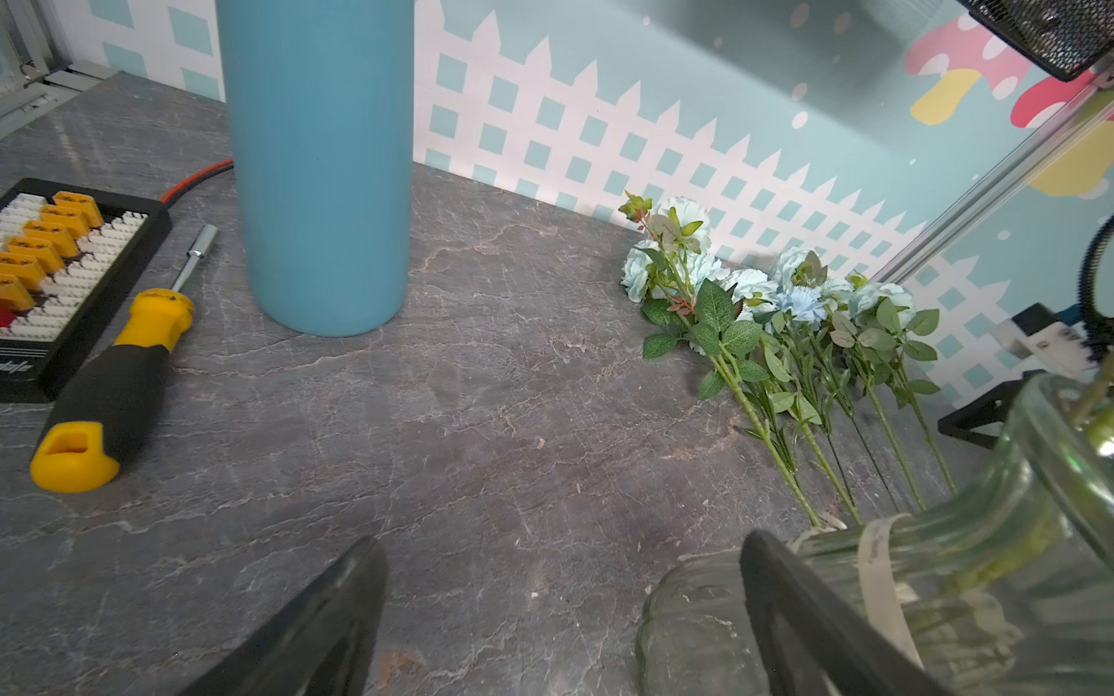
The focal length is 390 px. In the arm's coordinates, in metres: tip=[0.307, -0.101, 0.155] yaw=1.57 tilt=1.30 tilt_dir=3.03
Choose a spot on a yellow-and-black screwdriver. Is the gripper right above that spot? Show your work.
Yellow-and-black screwdriver: at (102, 419)
Where the gripper would land: (453, 665)
Offset right in the image: about -0.176 m
Offset up in the image: about 0.068 m
Image right, in the arm's axes = (cos(yaw), sin(yaw)) = (cos(1.57), sin(1.57)) = (0.001, 1.000)
Image up, in the arm's axes = (-sin(yaw), cos(yaw)) = (-1.000, 0.001)
Move = offset right * image right + offset up * image up = -0.176 * (0.001, 1.000) + 0.068 * (-1.000, 0.001) = (-0.068, -0.176) m
New position = tip + move = (0.307, -0.101) + (-0.068, -0.176) = (0.239, -0.277) m
Length of the move = sqrt((-0.068)^2 + (-0.176)^2) = 0.189 m
Lined up (within 0.02 m)? 0.189 >= 0.02, so no
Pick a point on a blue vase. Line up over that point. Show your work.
Blue vase: at (315, 59)
Where the gripper would land: (453, 665)
Offset right in the image: about -0.121 m
Offset up in the image: about 0.159 m
Image right, in the arm's axes = (cos(yaw), sin(yaw)) = (cos(1.57), sin(1.57)) = (0.001, 1.000)
Image up, in the arm's axes = (-sin(yaw), cos(yaw)) = (-1.000, 0.001)
Move = offset right * image right + offset up * image up = -0.121 * (0.001, 1.000) + 0.159 * (-1.000, 0.001) = (-0.159, -0.121) m
New position = tip + move = (0.307, -0.101) + (-0.159, -0.121) = (0.148, -0.222) m
Length of the move = sqrt((-0.159)^2 + (-0.121)^2) = 0.200 m
Lined up before moving (within 0.02 m)? 0.200 >= 0.02, so no
